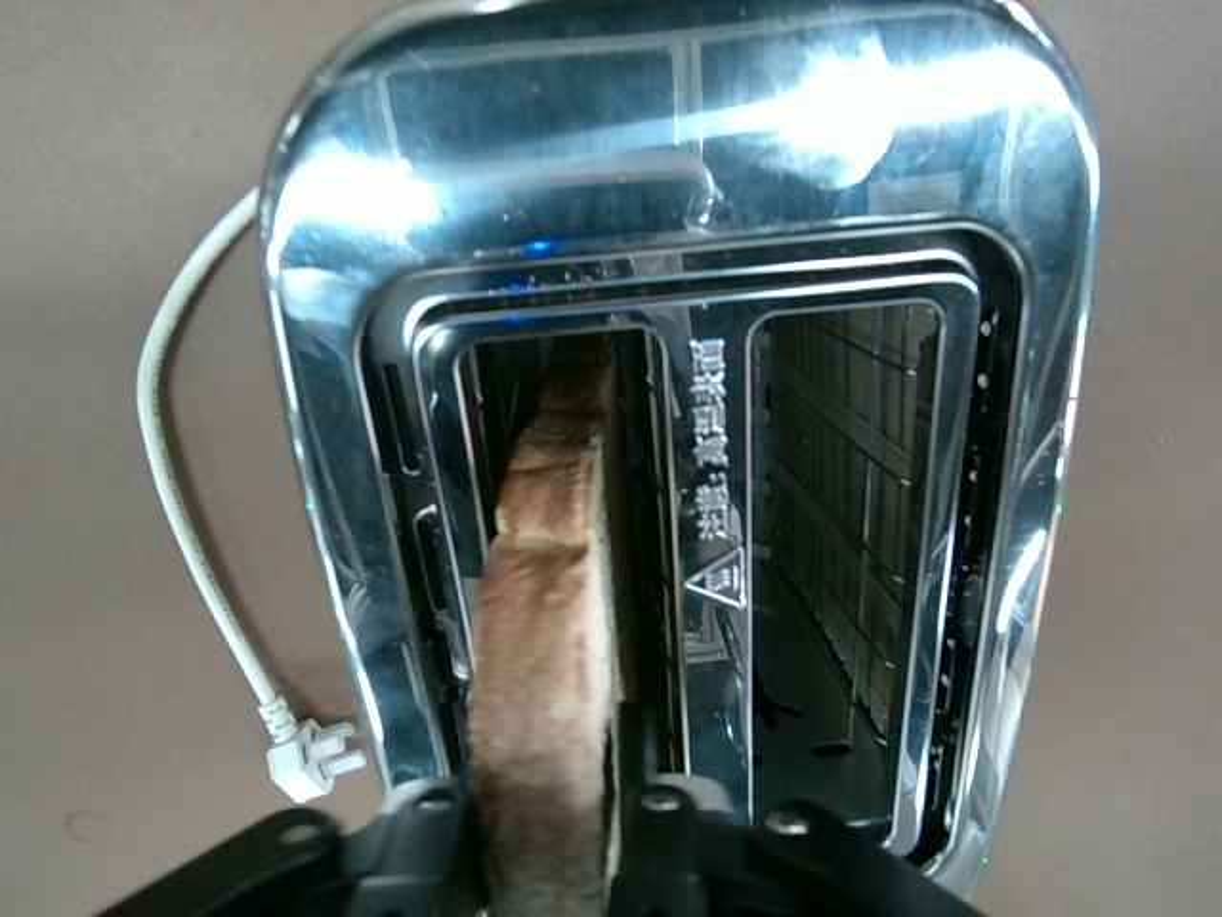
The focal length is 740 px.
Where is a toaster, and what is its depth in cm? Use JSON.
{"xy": [816, 209], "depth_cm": 12.0}
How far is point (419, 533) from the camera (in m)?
0.14
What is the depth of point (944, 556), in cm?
15.3
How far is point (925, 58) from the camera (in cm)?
11.4
